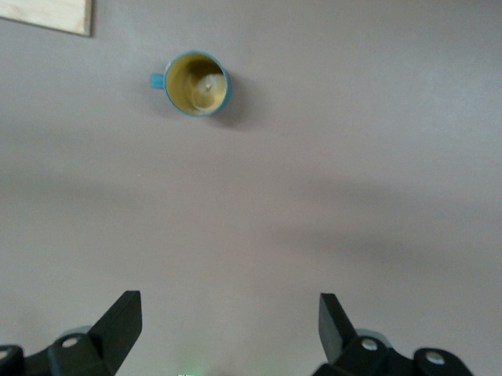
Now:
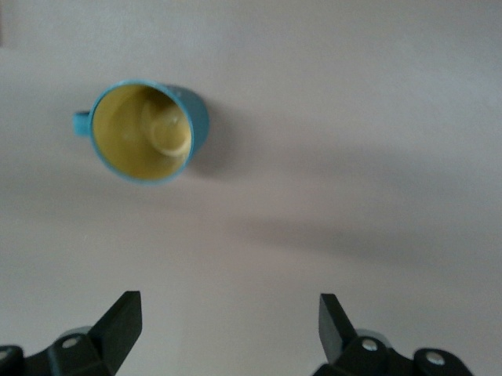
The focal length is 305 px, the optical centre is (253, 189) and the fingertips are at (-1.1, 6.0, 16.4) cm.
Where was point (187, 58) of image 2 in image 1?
[218, 44]
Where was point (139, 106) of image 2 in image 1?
[185, 75]
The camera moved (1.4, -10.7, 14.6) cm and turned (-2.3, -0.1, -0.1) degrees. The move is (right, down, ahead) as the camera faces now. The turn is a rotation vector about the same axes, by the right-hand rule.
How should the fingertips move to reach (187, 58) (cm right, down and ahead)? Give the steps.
Same point in image 1: (218, 44)
Lens distortion: small
Without the rotation = (218, 44) rotated by (2.3, 0.1, 0.1) degrees = (218, 29)
Disparity in x = 218 − 187 = 31 px
Pixels from centre = 218 − 253 = -35 px
Depth = (focal length × move right − pixels from centre × move ahead) ÷ disparity = (305 × 1.4 − (-35) × 14.6) ÷ 31 = (427 − (-511)) ÷ 31 = 938 ÷ 31 = 30.3 cm
Right of the camera = (x − centre x) × depth ÷ focal length = (187 − 253) × 30.3 ÷ 305 = -6.6 cm
Down from the camera = (y − centre y) × depth ÷ focal length = (58 − 189) × 30.3 ÷ 305 = -13.0 cm
From the fingertips = (right, down, depth) − fingertips = (-6.6, -13.0, 30.3) − (-1.1, 6.0, 16.4) = (-5.5, -19.0, 13.9) cm
Between the fingers? no
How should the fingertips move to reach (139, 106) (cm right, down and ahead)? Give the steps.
Same point in image 1: (185, 75)
Lens distortion: small
Without the rotation = (185, 75) rotated by (2.3, 0.1, 0.1) degrees = (185, 61)
Disparity in x = 185 − 139 = 46 px
Pixels from centre = 185 − 253 = -68 px
Depth = (focal length × move right − pixels from centre × move ahead) ÷ disparity = (305 × 1.4 − (-68) × 14.6) ÷ 46 = (427 − (-992.8)) ÷ 46 = 1419.8 ÷ 46 = 30.9 cm
Right of the camera = (x − centre x) × depth ÷ focal length = (139 − 253) × 30.9 ÷ 305 = -11.5 cm
Down from the camera = (y − centre y) × depth ÷ focal length = (106 − 189) × 30.9 ÷ 305 = -8.4 cm
From the fingertips = (right, down, depth) − fingertips = (-11.5, -8.4, 30.9) − (-1.1, 6.0, 16.4) = (-10.4, -14.4, 14.5) cm
Between the fingers? no
